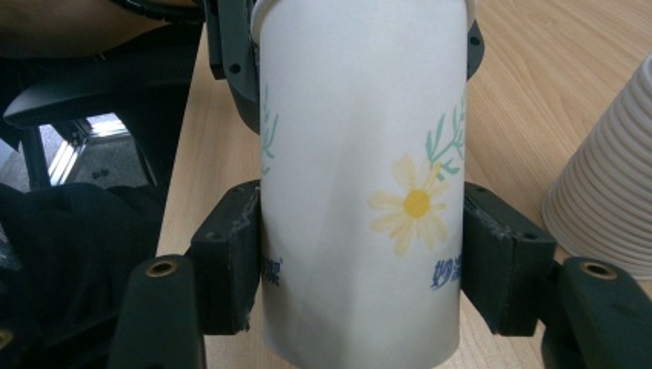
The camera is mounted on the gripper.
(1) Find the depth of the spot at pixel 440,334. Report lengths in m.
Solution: Approx. 0.075 m.
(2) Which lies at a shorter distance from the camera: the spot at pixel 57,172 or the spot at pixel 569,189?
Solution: The spot at pixel 569,189.
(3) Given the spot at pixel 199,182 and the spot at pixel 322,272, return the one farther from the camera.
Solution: The spot at pixel 199,182.
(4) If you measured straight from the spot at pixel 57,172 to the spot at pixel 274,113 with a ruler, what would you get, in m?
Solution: Approx. 1.456 m.
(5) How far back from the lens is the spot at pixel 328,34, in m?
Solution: Approx. 0.066 m.
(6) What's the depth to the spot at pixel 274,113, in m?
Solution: Approx. 0.075 m.
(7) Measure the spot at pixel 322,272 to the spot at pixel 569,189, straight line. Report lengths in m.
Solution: Approx. 0.182 m.
